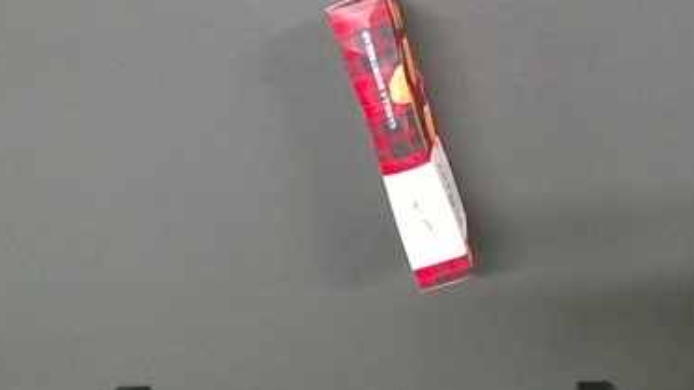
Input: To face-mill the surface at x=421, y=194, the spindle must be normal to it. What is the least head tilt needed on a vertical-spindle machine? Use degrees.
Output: 5°
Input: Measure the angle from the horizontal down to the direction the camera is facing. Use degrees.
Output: 74°
